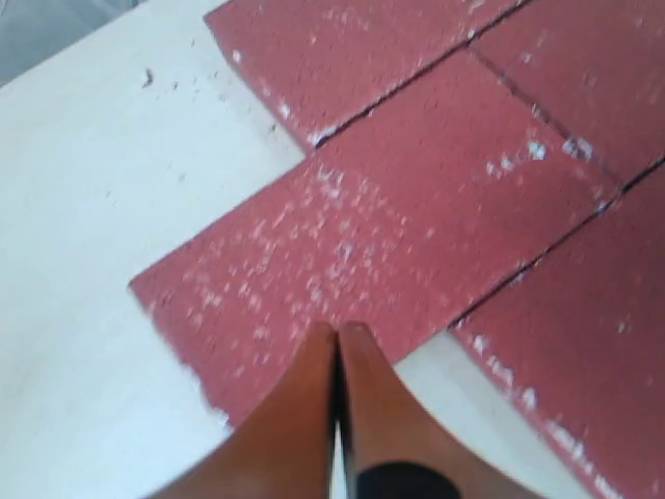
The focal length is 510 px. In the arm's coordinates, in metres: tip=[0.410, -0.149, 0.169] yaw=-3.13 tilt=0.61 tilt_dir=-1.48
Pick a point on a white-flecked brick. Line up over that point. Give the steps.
White-flecked brick: pixel (343, 251)
Spot straight below the gripper: (348, 358)
Gap right in the image ≈ -0.002 m
Gap up in the image ≈ 0.054 m
Image right, in the arm's axes = (cos(yaw), sin(yaw)) = (cos(-3.13), sin(-3.13)) = (-1.000, -0.012)
Image up, in the arm's axes = (-sin(yaw), cos(yaw)) = (0.012, -1.000)
Move = gap right × image right + gap up × image up = -0.002 × (-1.000, -0.012) + 0.054 × (0.012, -1.000) = (0.003, -0.054) m
Target = tip + move = (0.410, -0.149) + (0.003, -0.054) = (0.413, -0.203) m
Length of the move = √(0.003² + (-0.054)²) = 0.054 m
Lined up before moving (within 0.02 m)? 0.054 ≥ 0.02, so no
